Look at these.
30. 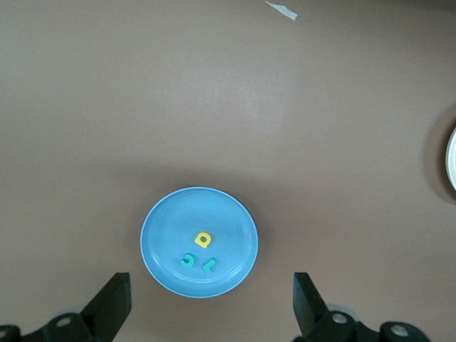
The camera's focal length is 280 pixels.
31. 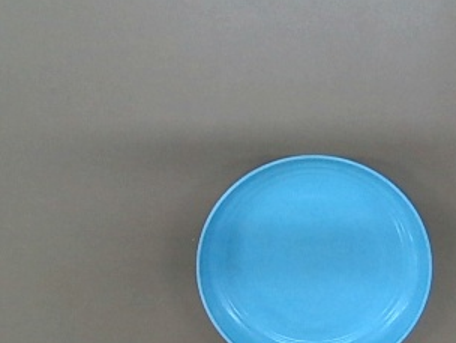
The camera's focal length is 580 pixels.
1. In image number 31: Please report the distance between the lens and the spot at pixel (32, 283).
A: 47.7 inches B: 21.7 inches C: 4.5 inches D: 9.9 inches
B
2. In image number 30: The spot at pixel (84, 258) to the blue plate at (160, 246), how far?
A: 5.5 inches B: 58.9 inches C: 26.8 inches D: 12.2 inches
A
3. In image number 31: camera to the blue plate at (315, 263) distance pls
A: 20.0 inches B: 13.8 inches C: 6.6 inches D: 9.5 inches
A
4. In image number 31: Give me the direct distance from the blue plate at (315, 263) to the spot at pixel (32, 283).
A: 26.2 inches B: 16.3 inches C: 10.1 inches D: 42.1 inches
C
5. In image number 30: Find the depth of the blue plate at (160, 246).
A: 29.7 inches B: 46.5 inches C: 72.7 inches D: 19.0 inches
D
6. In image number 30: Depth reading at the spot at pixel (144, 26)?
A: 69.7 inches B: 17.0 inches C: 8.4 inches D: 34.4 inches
B
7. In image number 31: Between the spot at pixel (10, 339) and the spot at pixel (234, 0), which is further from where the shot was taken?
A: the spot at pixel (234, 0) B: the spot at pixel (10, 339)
B
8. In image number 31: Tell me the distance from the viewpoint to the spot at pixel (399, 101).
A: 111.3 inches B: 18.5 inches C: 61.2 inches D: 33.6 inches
B
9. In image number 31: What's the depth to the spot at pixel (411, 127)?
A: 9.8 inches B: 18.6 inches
B
